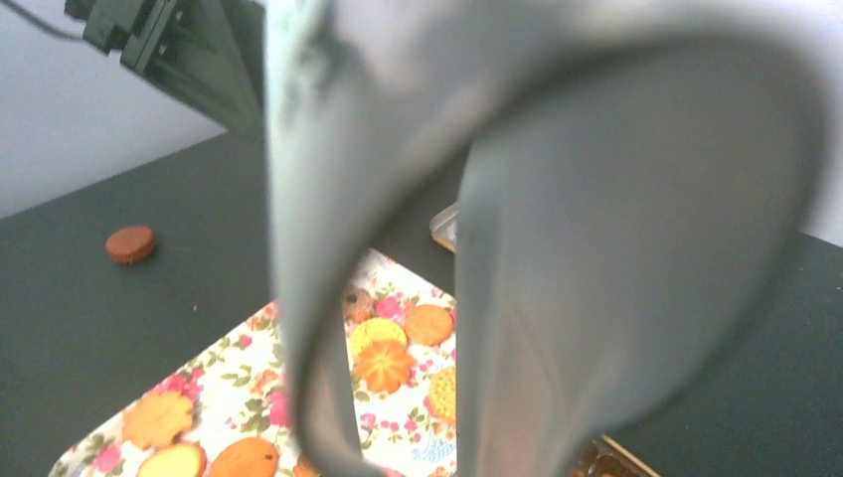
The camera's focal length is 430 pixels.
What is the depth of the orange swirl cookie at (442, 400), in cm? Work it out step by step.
Real size ≈ 3.6 cm
Edges: (442, 371), (442, 418)
Size in pixels = 418 - 371 = 47 px
Depth = focal length * real size / size in pixels = 430 * 3.6 / 47 = 32.9 cm
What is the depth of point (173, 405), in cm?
30.9
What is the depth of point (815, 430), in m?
0.317
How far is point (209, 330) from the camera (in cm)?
37.8
